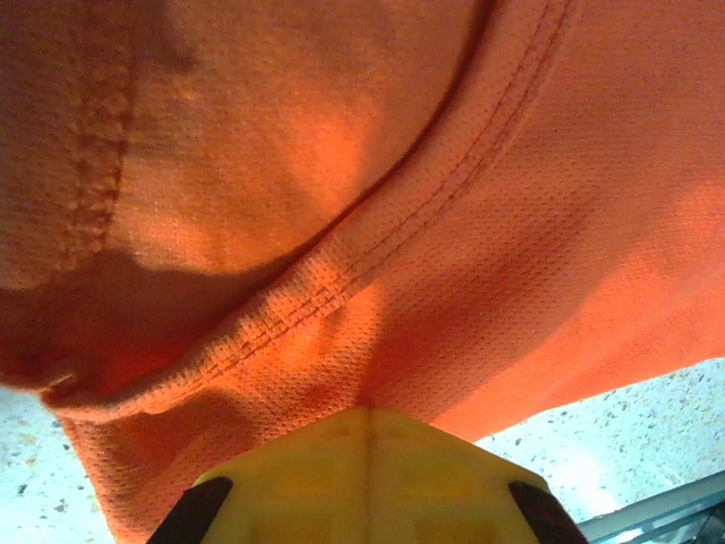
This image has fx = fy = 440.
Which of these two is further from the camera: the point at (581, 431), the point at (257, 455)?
The point at (581, 431).

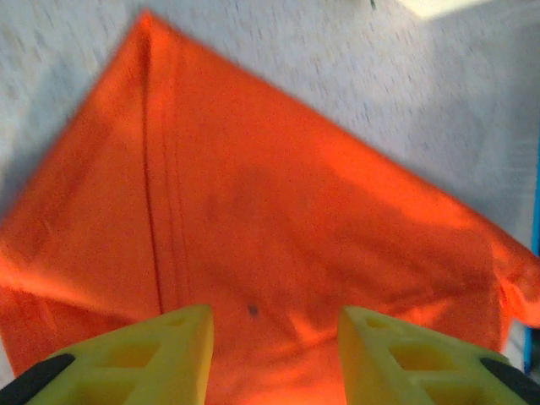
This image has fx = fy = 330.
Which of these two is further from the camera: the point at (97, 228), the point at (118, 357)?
The point at (97, 228).

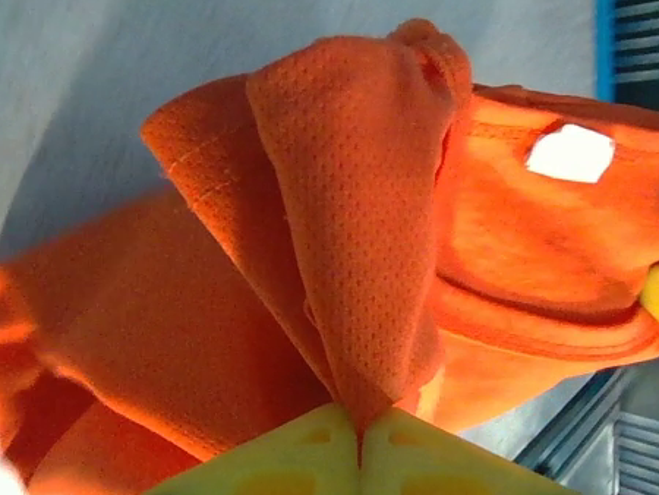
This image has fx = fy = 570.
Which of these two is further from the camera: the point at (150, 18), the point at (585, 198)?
The point at (150, 18).

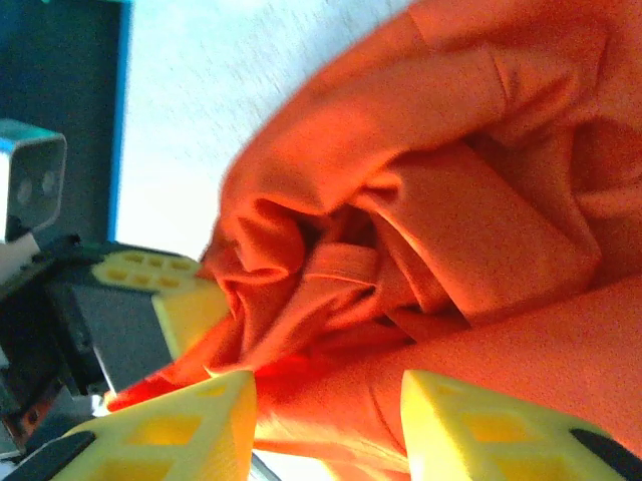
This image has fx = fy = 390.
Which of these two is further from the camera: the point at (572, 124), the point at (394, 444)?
The point at (572, 124).

